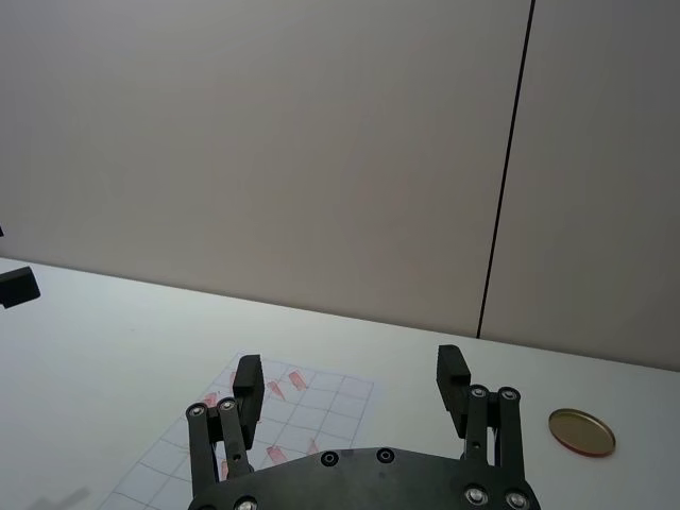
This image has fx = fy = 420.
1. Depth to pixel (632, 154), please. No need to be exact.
503mm
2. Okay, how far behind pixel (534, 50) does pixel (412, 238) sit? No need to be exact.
126mm
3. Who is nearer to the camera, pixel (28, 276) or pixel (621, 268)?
Pixel (28, 276)
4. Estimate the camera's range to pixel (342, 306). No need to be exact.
691mm
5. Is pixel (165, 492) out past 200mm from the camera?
Yes
